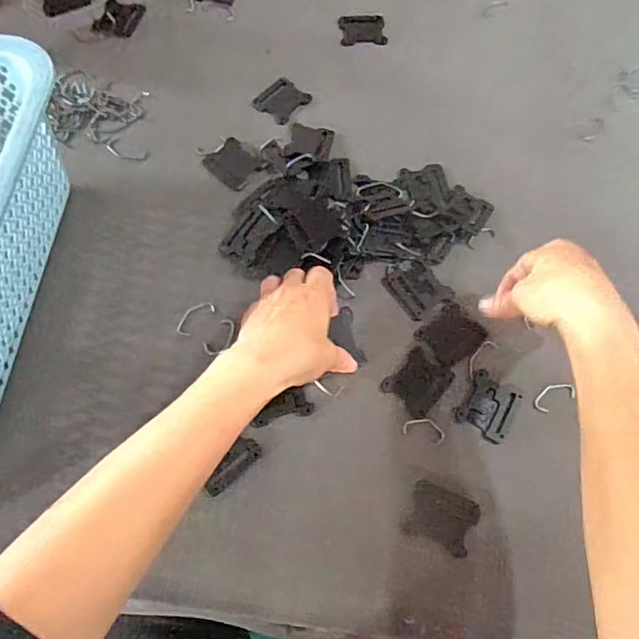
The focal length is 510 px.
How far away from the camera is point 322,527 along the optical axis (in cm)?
36.2

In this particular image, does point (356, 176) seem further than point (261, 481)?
Yes

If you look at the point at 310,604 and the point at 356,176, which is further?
the point at 356,176

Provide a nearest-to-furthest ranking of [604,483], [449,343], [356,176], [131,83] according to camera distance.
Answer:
[604,483] < [449,343] < [356,176] < [131,83]

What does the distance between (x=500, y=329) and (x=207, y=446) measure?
0.893 feet

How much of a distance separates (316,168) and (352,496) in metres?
0.31

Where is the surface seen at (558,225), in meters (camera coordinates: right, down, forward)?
(0.229, -0.087, 0.491)

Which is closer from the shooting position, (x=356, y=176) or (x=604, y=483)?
(x=604, y=483)

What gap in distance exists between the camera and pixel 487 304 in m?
0.41

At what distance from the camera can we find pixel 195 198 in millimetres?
497

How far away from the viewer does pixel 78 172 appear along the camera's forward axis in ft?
1.65

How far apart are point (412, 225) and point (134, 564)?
0.36 meters

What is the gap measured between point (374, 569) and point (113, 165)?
0.44 m

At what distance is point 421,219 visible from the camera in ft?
1.57

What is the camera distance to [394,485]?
377 mm

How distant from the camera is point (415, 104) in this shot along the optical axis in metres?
0.56

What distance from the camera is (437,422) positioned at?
1.317 feet

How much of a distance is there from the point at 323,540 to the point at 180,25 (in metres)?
0.57

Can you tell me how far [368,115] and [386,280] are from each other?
0.20 meters

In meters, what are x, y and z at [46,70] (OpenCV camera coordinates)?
(-0.206, -0.186, 0.409)

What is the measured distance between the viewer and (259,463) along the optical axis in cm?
38.3

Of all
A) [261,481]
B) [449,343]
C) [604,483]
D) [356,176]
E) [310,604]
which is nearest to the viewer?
[604,483]

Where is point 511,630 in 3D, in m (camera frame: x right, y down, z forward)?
(0.136, 0.219, 0.335)
